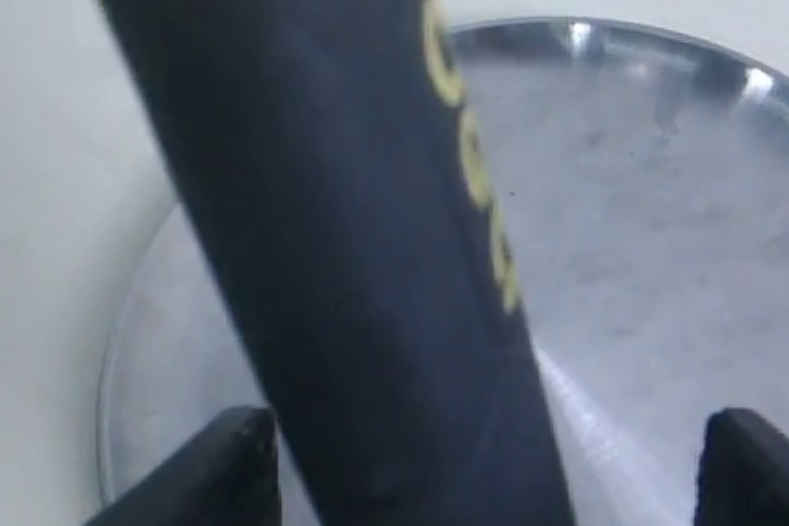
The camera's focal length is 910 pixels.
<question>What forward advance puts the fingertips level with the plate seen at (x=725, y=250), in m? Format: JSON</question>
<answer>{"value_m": 0.175}</answer>
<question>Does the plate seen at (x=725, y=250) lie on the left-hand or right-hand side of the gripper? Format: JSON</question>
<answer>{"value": "right"}</answer>
